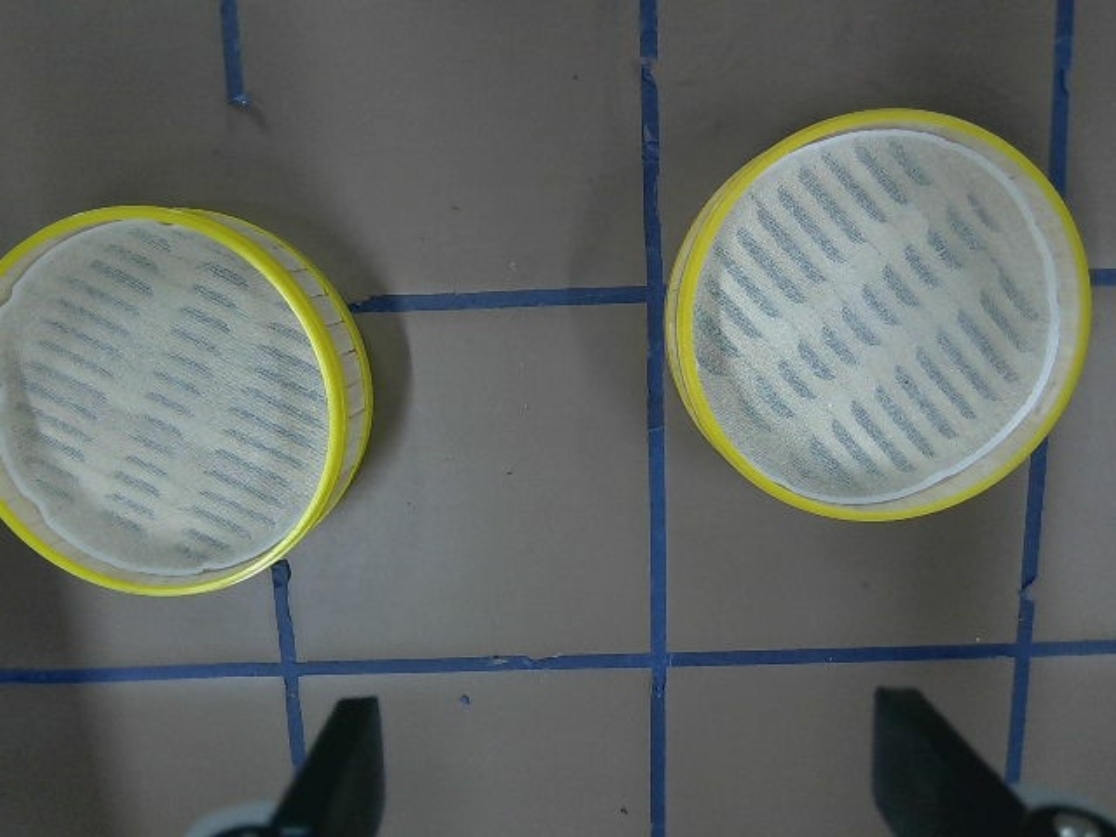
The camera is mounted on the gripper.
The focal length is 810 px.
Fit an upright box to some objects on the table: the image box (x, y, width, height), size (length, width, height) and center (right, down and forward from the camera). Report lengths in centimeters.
- yellow round basket: [666, 110, 424, 411]; [21.9, 21.5, 5.3]; [17.5, -5.6, 46.6] cm

